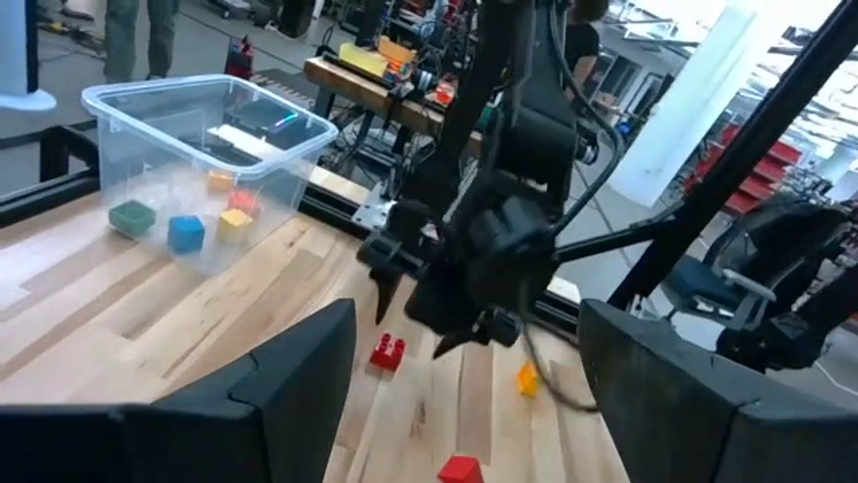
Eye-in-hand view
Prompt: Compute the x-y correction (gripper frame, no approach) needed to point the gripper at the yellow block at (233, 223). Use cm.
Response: Go 22.3 cm left and 8.1 cm down.

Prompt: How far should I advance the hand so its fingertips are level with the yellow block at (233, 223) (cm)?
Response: 34.6 cm along the approach axis.

